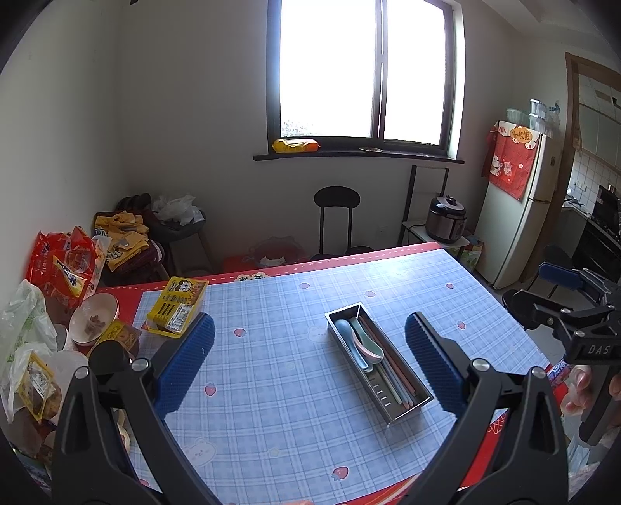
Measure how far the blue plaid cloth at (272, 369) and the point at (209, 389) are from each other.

14 cm

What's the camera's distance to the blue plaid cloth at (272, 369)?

44 cm

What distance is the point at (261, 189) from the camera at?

130 cm

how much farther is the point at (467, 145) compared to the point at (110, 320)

103 cm

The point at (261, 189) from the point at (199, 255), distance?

55 cm

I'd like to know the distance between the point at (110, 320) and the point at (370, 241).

163 cm

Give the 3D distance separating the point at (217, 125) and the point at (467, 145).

182 cm

